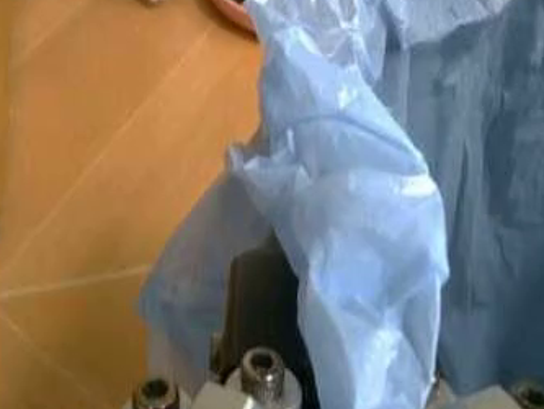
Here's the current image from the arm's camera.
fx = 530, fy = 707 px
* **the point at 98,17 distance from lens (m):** 0.616
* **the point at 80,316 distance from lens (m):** 0.442
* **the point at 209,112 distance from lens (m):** 0.573
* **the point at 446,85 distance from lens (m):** 0.160
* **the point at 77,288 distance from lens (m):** 0.453
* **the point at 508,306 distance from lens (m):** 0.210
